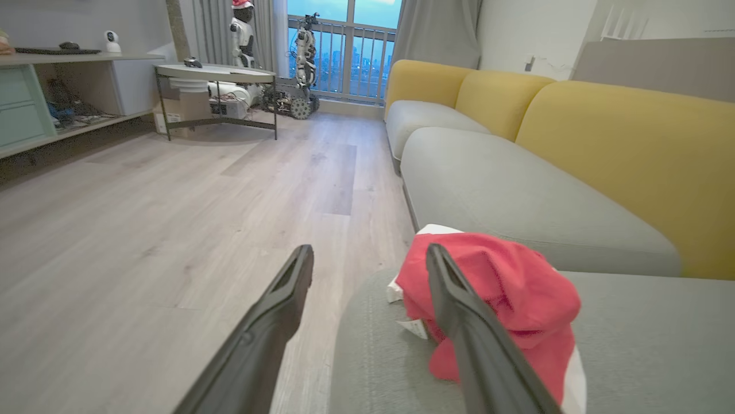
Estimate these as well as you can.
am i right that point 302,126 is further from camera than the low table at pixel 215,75 Yes
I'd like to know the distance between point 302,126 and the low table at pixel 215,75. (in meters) 0.98
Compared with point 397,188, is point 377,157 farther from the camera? Yes
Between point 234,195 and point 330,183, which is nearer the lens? point 234,195
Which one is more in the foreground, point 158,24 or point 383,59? point 158,24
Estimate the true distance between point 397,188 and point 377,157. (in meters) 0.57
